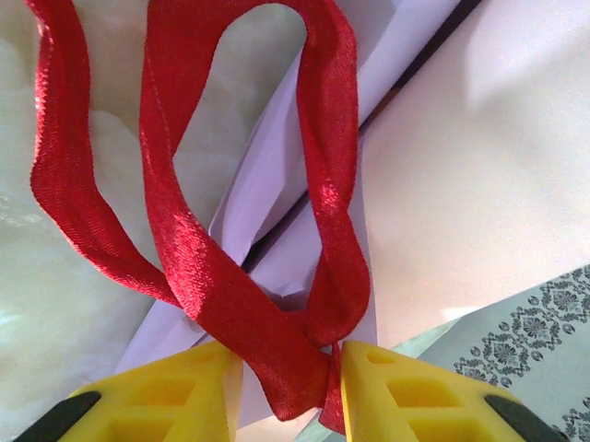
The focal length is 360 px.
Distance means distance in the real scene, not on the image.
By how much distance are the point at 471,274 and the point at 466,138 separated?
38 mm

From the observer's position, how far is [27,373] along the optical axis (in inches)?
5.43

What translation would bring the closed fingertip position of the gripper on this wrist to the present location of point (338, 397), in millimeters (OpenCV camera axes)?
(12, 10, -1)

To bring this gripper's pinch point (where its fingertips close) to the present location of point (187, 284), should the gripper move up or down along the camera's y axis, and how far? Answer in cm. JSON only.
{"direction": "up", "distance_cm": 2.2}

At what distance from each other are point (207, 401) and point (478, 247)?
3.15 inches

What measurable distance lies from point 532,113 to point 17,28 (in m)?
0.115

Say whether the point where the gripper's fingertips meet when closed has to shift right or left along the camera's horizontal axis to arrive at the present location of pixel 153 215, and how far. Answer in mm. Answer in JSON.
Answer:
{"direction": "left", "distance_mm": 29}

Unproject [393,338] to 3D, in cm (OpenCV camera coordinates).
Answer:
(3.3, 3.7, 11.6)

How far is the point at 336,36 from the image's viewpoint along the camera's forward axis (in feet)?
0.278

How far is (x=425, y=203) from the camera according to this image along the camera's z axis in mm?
100

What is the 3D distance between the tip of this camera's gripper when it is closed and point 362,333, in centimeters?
2.5

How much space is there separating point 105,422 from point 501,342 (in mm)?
629

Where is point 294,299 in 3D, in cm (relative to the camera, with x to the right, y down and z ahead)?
(0.2, 2.2, 10.6)

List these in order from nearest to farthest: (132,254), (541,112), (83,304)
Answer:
1. (541,112)
2. (132,254)
3. (83,304)

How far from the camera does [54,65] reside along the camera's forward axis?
0.080 metres

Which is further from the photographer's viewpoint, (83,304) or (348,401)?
(83,304)

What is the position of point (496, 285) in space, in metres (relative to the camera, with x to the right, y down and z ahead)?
(0.059, 0.018, 0.102)

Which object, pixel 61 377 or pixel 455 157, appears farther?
pixel 61 377

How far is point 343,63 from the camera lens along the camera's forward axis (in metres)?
0.085

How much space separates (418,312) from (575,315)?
0.573 meters

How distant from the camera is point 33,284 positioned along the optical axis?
0.115 m

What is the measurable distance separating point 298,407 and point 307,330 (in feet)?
0.067

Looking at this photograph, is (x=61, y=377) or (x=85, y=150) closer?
(x=85, y=150)

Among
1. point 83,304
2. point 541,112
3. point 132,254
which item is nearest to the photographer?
point 541,112

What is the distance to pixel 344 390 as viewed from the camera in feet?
0.286

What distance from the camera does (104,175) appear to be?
0.342 feet

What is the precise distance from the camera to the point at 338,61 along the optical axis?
8.4 cm
